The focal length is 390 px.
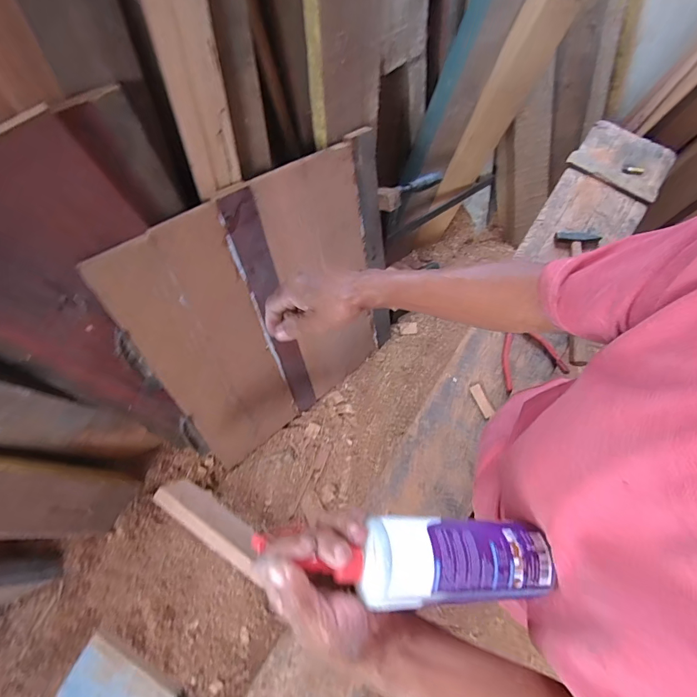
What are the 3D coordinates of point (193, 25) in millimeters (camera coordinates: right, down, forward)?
(-191, -398, 474)

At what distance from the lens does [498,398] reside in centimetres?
78.0

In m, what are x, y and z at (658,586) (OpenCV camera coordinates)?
(0.180, 0.137, 0.229)

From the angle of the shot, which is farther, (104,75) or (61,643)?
(61,643)

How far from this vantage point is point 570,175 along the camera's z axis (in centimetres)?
86.1

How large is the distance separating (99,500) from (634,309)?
1.064 metres

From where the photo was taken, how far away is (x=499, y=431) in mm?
604

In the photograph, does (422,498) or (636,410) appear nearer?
(636,410)

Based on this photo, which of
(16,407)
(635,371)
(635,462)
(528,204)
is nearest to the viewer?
(635,462)

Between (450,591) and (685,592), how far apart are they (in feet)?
0.543

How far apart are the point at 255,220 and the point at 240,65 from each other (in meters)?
0.230

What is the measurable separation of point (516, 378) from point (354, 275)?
0.501 meters

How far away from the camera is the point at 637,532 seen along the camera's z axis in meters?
0.249

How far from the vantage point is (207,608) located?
0.983m

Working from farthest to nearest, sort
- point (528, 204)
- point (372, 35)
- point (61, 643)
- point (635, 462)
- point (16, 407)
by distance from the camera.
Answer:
point (528, 204) > point (61, 643) > point (372, 35) > point (16, 407) > point (635, 462)

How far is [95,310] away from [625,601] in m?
0.722

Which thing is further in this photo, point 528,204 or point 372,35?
point 528,204

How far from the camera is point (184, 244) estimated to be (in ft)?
2.068

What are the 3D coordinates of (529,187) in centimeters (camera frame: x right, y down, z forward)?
(58.4, -51.9, 123.2)

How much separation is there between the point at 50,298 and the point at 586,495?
0.685 meters

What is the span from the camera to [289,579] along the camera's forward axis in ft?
1.000

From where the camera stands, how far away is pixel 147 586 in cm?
96.4

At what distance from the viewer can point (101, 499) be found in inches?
36.40
